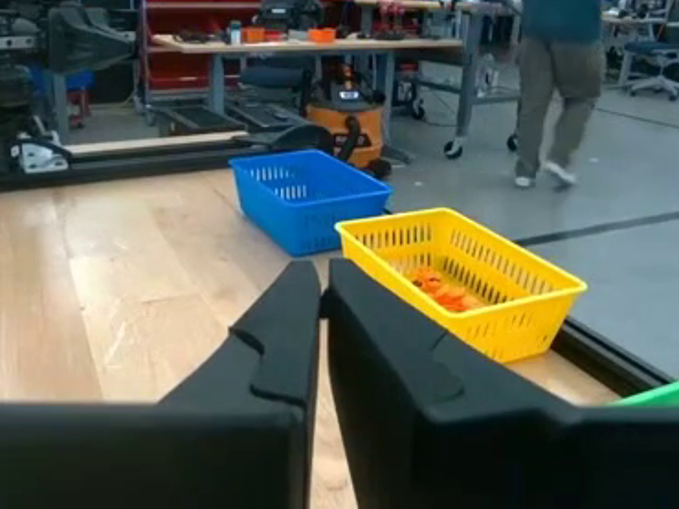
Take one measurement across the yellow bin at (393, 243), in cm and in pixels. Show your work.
True size ≈ 15.4 cm
Edge pixels: (357, 220), (557, 330)
Size in the image = √((557 - 357)² + (330 - 220)²) = 228 px
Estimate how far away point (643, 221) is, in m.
2.534
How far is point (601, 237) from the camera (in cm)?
238.2
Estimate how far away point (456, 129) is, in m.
3.467
